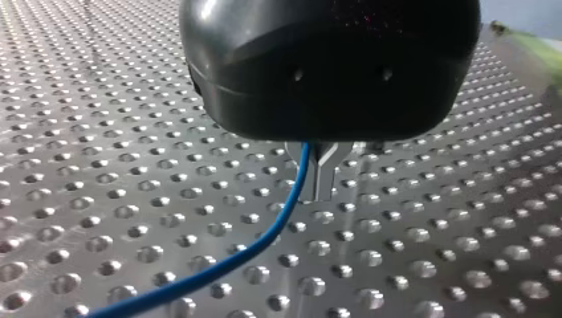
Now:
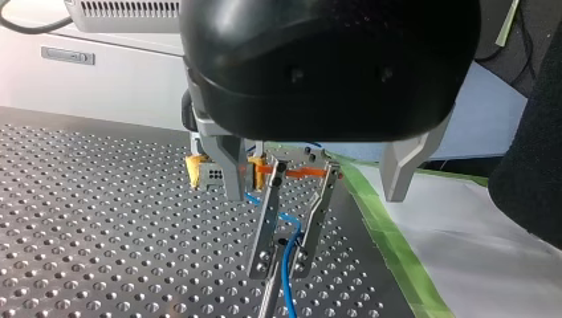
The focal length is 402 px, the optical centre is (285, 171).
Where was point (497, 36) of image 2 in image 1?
out of view
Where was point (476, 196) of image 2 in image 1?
out of view
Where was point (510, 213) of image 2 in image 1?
out of view
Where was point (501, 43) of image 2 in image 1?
out of view
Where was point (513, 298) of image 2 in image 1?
out of view
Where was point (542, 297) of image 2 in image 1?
out of view
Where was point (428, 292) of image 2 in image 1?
out of view
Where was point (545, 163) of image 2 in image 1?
out of view
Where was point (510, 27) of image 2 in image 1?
out of view
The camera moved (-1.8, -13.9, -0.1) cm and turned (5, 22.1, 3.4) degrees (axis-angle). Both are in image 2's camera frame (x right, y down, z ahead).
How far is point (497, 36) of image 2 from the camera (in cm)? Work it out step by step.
Same point in image 1: out of view, so can't triangulate
Depth ~ 105.8 cm
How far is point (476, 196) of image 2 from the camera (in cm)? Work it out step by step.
Same point in image 1: out of view, so can't triangulate
Depth ~ 67.5 cm
